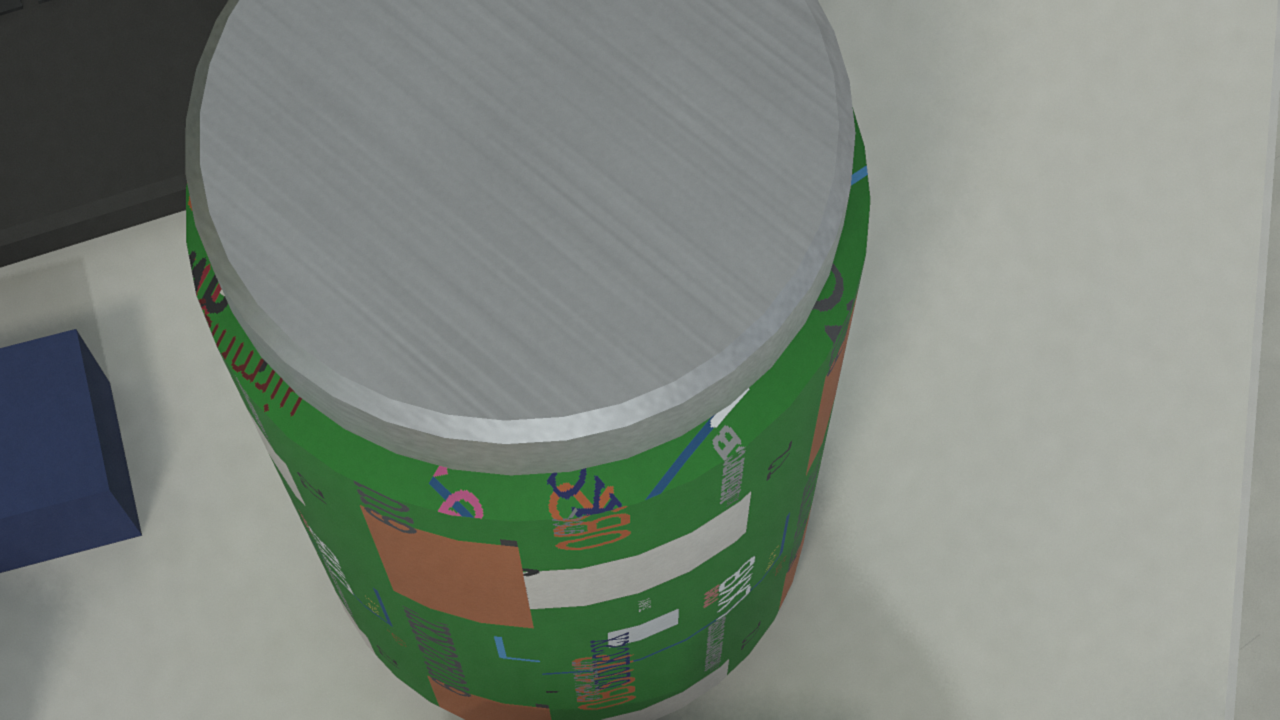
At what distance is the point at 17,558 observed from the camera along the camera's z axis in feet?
1.29

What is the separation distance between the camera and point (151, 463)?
40.6 cm

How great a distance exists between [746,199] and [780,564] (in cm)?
10.5

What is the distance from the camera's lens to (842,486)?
404 mm

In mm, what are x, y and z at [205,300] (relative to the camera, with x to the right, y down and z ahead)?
(-52, -7, 276)

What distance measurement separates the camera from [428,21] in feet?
0.88

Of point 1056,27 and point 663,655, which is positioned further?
point 1056,27

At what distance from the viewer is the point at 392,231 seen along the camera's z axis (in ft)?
0.85

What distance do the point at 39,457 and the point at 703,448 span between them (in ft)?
0.50

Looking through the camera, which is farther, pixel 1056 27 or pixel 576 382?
pixel 1056 27

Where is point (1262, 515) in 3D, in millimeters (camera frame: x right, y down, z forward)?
(346, 86, 1283)

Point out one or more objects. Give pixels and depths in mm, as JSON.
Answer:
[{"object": "jar", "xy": [536, 321], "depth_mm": 255}]

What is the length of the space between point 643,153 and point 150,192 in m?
0.17

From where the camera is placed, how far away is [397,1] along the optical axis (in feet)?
0.88

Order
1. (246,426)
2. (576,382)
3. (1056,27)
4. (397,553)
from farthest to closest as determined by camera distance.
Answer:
1. (1056,27)
2. (246,426)
3. (397,553)
4. (576,382)

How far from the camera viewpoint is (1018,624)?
395 mm

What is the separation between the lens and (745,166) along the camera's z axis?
261 mm

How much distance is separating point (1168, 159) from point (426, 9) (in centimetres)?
20.0
